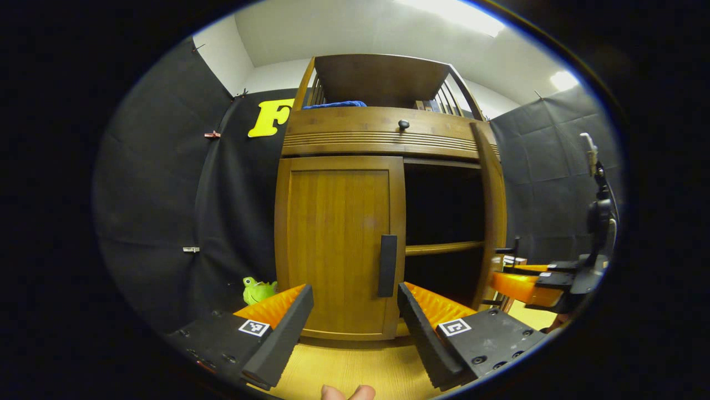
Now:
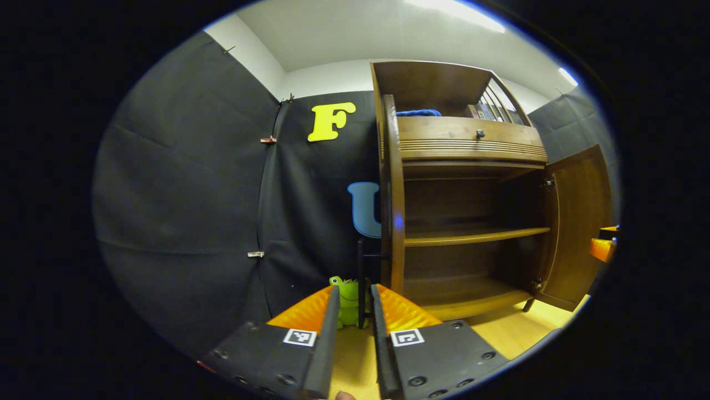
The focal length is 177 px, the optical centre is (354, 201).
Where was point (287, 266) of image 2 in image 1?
[221, 264]
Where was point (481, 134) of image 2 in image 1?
[405, 125]
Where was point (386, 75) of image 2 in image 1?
[328, 68]
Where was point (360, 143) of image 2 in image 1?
hidden
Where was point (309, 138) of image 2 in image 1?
[249, 133]
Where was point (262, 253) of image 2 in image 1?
[197, 249]
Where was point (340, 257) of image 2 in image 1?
[268, 258]
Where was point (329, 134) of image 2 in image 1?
[269, 130]
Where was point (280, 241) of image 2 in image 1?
[214, 237]
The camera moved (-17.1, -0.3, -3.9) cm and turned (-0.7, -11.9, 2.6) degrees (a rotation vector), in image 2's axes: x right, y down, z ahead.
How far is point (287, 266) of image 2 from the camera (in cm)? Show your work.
Same point in image 1: (221, 264)
Lens distortion: too large to triangulate
Depth by eye ≈ 91.0 cm
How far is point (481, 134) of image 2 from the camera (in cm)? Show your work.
Same point in image 1: (405, 125)
Lens distortion: too large to triangulate
Depth by eye ≈ 36.4 cm
